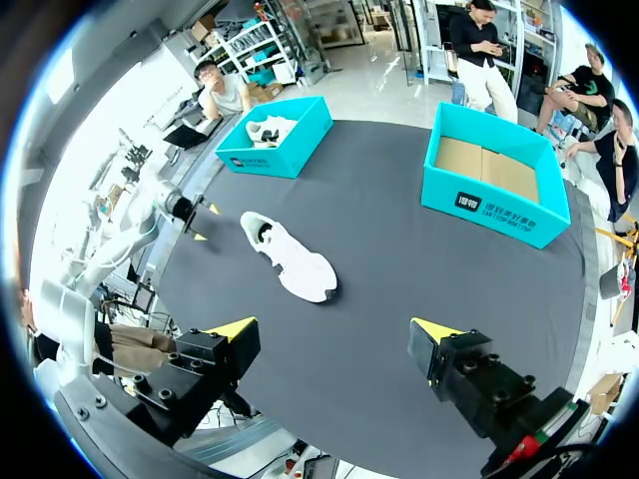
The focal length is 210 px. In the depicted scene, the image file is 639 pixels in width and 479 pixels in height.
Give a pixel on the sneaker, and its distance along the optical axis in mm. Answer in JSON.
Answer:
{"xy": [289, 257], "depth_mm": 451}

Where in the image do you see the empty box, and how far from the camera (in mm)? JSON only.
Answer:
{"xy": [494, 210], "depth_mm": 353}

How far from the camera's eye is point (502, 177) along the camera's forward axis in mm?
439

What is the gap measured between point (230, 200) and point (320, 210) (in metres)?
0.401

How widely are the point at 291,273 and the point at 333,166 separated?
365 mm

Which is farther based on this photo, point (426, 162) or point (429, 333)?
point (426, 162)

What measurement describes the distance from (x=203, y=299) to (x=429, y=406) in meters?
0.706

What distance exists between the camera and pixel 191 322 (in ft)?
1.833

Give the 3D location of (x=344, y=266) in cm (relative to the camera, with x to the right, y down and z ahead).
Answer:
(2.3, 4.9, 48.6)

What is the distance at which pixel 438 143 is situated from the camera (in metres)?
0.521

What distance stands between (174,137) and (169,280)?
1.082m

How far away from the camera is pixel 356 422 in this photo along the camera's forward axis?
33.3cm

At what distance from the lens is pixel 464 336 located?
77 millimetres

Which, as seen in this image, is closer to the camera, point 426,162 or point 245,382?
point 426,162

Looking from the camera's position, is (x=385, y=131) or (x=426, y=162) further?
(x=385, y=131)

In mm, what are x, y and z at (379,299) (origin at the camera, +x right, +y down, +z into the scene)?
(96, 116, 433)

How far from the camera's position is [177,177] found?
106.3cm

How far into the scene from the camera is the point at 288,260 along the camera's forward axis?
1.482 ft

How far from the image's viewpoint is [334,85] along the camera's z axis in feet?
8.011
